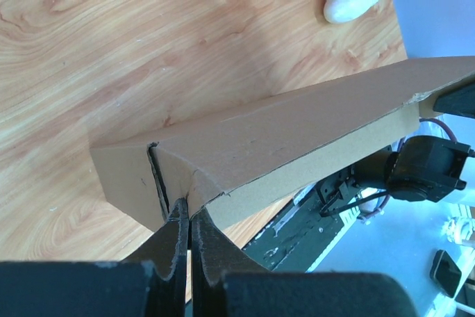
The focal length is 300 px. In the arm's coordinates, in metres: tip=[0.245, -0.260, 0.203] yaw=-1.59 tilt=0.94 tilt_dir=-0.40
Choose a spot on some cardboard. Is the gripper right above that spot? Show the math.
Cardboard: at (235, 158)
Where the gripper would land: (162, 195)
Gap right in the image ~ 0.016 m
Gap up in the image ~ 0.023 m
Image right, in the arm's axes = (cos(yaw), sin(yaw)) = (cos(-1.59), sin(-1.59)) = (-0.019, -1.000)
Image up, in the arm's axes = (-sin(yaw), cos(yaw)) = (1.000, -0.019)
Move = gap right * image right + gap up * image up = 0.016 * (-0.019, -1.000) + 0.023 * (1.000, -0.019) = (0.023, -0.016) m
New position = tip + move = (0.245, -0.260) + (0.023, -0.016) = (0.268, -0.276) m
Distance to move = sqrt(0.023**2 + (-0.016)**2) = 0.028 m
Lined up (within 0.02 m)? 0.028 >= 0.02, so no
